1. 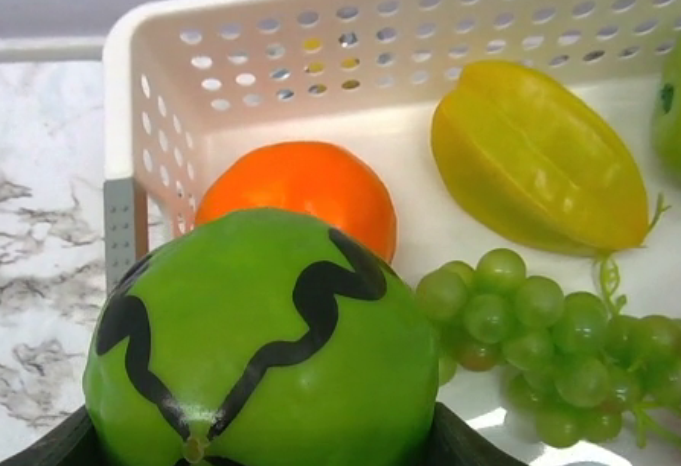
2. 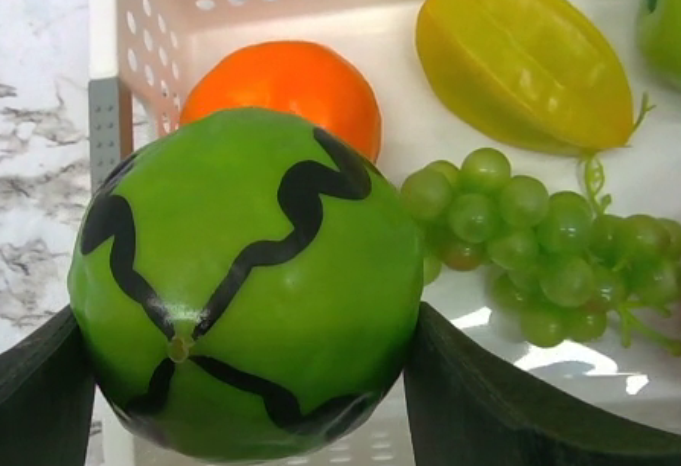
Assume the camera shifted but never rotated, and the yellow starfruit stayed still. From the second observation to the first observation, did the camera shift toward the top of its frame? Yes
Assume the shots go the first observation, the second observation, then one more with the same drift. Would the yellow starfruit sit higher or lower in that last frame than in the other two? Higher
